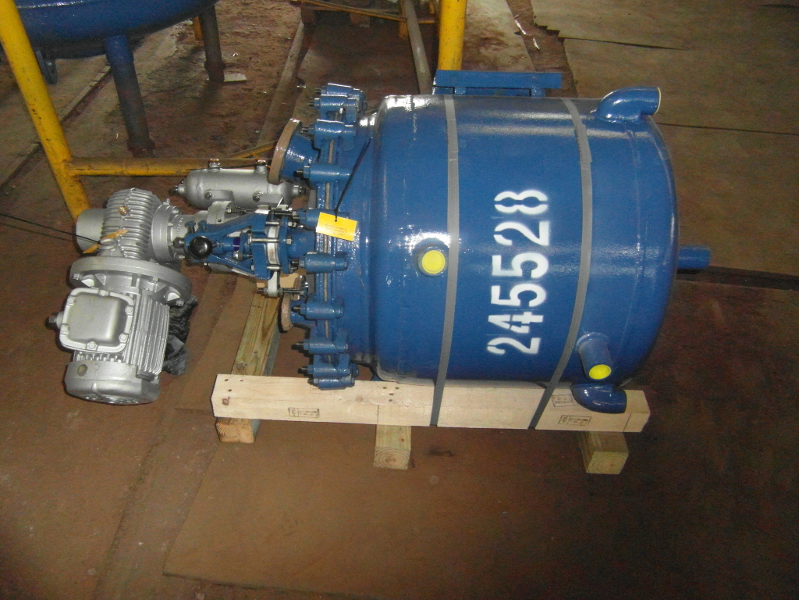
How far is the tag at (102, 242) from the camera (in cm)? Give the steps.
Endpoints: (83, 253), (125, 228)
True span ≈ 11.8 cm
Apparent span = √((125 - 83)² + (253 - 228)²) = 49 px
Focal length ≈ 550 px
Distance = focal length · true span / apparent span = 550 · 11.8 / 49 = 132.4 cm
